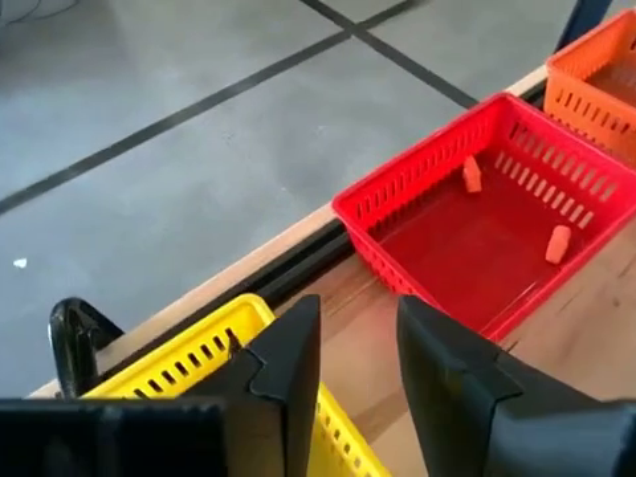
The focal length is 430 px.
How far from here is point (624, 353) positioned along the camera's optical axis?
0.239 metres

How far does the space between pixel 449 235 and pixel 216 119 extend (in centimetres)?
155.4

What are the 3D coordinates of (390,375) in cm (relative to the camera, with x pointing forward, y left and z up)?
(24.2, -4.1, -7.8)

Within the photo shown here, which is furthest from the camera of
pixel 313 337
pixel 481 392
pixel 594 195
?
pixel 594 195

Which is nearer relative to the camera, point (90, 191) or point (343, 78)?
point (90, 191)

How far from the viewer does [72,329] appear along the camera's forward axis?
9.69 inches

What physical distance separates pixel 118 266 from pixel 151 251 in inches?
4.20

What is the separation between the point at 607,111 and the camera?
0.929ft

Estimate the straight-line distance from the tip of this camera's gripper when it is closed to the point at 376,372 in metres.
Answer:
0.147

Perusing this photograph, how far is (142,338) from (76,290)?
3.937ft

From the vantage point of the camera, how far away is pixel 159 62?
6.387 feet

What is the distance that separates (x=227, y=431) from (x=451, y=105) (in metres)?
1.772

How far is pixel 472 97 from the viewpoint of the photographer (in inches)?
65.44

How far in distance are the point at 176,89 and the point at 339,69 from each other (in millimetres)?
694

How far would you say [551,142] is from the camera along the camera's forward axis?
272mm

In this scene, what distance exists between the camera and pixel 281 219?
1385 millimetres

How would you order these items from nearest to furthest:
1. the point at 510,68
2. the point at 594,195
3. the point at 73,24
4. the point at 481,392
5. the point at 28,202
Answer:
the point at 481,392
the point at 594,195
the point at 28,202
the point at 510,68
the point at 73,24

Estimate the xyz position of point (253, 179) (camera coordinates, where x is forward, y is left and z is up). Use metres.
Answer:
(1.494, 0.221, 0.203)

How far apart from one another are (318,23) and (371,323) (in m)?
2.084

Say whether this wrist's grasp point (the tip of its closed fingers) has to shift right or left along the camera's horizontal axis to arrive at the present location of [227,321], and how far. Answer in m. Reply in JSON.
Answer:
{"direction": "left", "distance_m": 0.061}

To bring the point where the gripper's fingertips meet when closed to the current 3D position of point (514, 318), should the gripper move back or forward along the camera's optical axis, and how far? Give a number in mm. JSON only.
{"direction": "forward", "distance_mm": 107}

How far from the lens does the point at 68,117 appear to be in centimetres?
175.9

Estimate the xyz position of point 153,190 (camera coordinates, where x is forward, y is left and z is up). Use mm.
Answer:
(1494, 570, 167)

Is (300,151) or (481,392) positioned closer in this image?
(481,392)

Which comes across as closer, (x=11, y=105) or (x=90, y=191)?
(x=90, y=191)

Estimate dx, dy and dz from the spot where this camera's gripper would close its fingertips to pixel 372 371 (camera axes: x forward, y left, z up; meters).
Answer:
(0.134, -0.019, -0.056)

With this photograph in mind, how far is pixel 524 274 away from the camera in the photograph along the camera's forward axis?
0.266 m
